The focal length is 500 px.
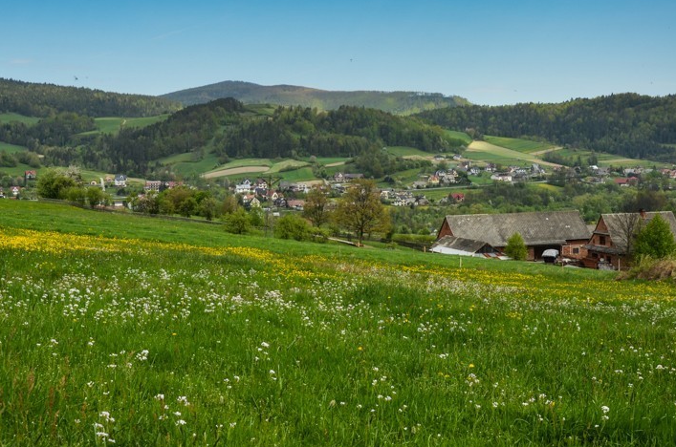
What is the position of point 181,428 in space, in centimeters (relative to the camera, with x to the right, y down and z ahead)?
(-123, 162, 399)

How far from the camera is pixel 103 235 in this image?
35251 millimetres

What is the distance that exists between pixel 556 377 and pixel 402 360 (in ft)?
6.74

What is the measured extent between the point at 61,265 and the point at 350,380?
10983 millimetres

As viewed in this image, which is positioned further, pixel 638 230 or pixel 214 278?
pixel 638 230

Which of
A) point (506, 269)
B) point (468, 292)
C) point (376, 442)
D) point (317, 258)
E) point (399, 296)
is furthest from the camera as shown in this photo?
point (506, 269)

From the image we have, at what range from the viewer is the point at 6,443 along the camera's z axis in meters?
3.34

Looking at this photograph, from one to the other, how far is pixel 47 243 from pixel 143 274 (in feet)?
35.9

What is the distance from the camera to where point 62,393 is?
13.6ft

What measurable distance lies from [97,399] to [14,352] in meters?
1.80

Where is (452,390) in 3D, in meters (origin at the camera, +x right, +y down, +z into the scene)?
(1.32, 1.92, 5.72)

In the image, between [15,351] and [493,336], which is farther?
[493,336]

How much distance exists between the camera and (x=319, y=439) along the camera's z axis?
4314mm

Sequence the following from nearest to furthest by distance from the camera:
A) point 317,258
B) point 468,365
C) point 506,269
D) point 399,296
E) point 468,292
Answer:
point 468,365 → point 399,296 → point 468,292 → point 317,258 → point 506,269

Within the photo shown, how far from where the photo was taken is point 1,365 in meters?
4.89

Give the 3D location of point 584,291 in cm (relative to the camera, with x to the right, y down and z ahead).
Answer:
(1089, 303, 2185)

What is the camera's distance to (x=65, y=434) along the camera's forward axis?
371cm

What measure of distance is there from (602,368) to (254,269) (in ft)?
41.4

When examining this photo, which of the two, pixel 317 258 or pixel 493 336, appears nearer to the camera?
pixel 493 336

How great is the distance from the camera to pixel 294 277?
16324 mm

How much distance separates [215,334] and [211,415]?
3242 millimetres

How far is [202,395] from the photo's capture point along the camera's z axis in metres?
4.97

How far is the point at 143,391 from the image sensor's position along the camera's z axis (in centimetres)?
495
